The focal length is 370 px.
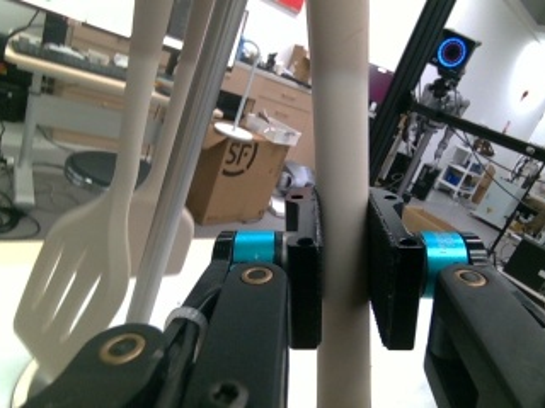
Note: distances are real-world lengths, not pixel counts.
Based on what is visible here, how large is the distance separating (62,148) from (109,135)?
55.5cm

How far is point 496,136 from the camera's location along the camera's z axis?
116.7 cm

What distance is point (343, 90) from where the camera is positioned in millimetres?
90

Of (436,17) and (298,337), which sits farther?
(436,17)

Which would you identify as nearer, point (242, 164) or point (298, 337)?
point (298, 337)

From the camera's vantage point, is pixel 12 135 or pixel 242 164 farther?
pixel 12 135

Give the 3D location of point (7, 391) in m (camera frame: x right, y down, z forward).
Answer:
(-0.204, 0.146, 0.304)

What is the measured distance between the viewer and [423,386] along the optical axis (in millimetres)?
459

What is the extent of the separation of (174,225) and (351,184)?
210 millimetres

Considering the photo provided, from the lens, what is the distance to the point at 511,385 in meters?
0.044

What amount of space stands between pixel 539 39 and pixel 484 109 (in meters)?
1.280

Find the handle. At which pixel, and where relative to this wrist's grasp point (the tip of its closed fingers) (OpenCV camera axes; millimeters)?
(338, 128), offset (-4, -26, -22)

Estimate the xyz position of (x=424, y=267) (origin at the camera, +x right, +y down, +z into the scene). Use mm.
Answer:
(32, 13, 74)

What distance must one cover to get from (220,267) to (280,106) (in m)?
3.134

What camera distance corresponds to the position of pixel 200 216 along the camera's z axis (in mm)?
2065

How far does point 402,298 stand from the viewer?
7.4 centimetres

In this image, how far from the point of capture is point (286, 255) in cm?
7.9

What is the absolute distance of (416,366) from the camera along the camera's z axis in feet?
1.619
